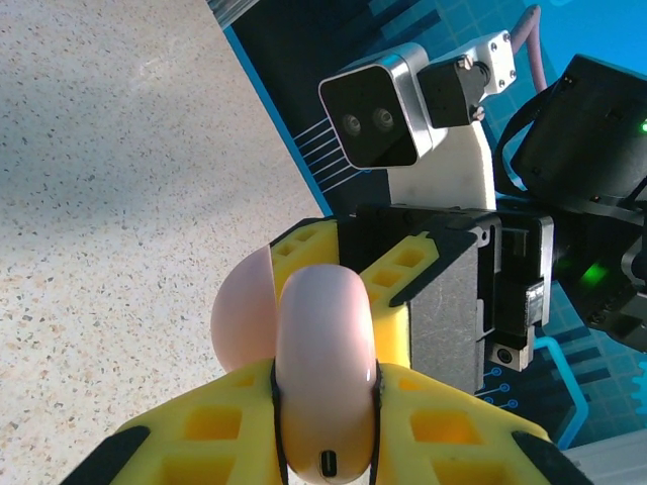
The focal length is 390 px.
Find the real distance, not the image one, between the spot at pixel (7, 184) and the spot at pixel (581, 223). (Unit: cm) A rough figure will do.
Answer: 34
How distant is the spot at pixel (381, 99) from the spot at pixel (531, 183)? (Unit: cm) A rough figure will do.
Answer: 10
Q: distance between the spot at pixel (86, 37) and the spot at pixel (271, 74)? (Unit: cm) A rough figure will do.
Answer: 38
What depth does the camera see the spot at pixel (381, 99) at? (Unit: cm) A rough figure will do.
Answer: 15
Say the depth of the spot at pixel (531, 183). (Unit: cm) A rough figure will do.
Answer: 19
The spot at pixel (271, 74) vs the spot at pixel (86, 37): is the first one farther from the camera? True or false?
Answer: True.
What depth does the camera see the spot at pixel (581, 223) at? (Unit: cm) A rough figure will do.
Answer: 21
